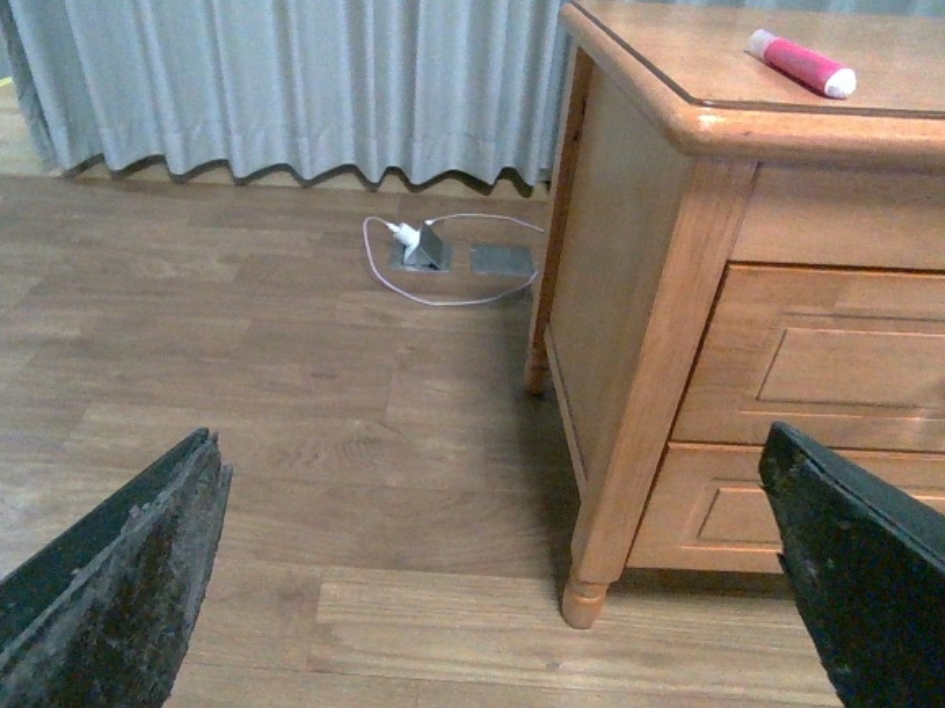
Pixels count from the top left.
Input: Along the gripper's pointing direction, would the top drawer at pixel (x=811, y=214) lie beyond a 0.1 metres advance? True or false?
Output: True.
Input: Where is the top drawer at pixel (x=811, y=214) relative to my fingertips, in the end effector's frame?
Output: The hand-frame displacement from the fingertips to the top drawer at pixel (x=811, y=214) is 22.0 centimetres to the right, 6.6 centimetres down and 28.3 centimetres forward.
